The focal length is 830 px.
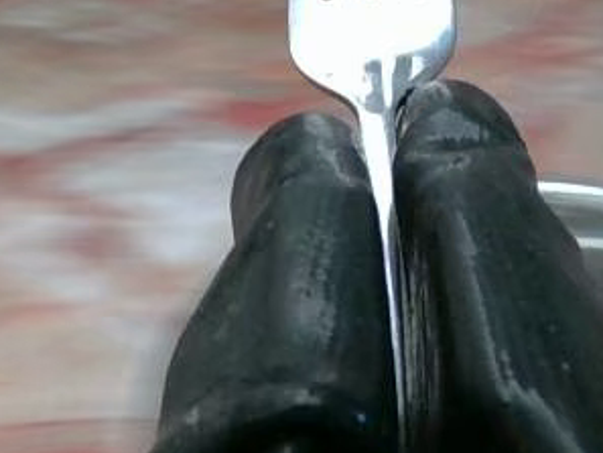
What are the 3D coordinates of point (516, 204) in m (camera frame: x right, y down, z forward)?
(0.020, -0.002, 0.076)

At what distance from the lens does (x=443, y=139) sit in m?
0.090

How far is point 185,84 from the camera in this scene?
0.525 metres

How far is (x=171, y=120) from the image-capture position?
476 millimetres

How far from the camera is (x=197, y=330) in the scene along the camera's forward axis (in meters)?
0.076

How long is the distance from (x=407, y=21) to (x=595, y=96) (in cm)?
38.5

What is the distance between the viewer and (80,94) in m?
0.515

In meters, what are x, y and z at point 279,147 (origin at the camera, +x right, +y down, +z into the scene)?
(-0.002, -0.009, 0.091)

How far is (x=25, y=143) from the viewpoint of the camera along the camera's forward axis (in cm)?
45.9

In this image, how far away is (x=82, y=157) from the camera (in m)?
0.440

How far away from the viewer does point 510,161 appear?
86mm

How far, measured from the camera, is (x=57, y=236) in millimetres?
371

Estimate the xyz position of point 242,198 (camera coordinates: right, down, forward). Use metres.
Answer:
(-0.006, -0.003, 0.091)
